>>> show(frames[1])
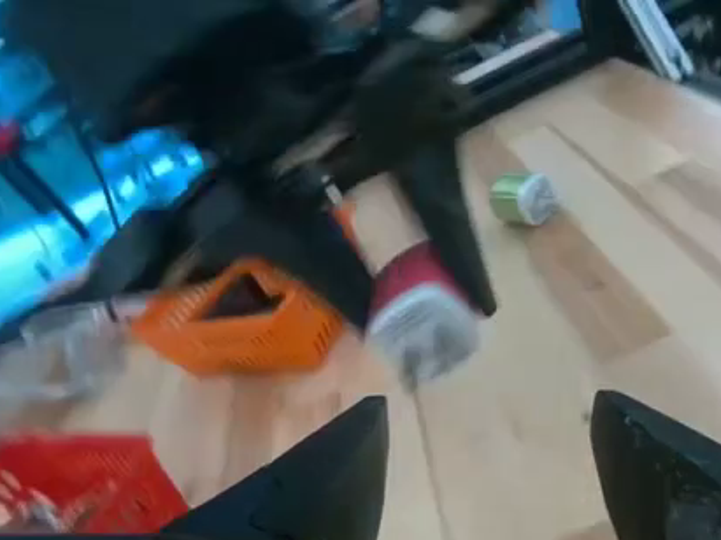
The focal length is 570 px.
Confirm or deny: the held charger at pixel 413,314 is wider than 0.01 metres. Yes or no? Yes
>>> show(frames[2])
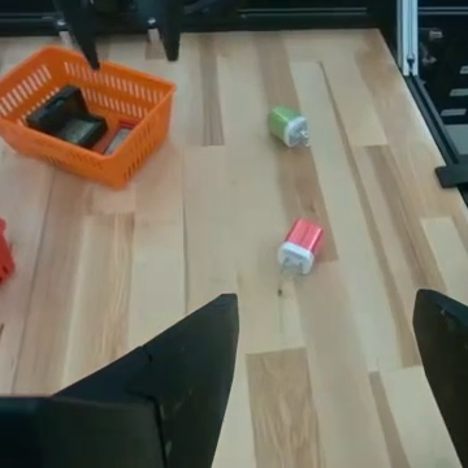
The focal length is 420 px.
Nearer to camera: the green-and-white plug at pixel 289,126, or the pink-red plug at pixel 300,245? pink-red plug
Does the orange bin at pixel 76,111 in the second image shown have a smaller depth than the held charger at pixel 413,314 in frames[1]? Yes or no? No
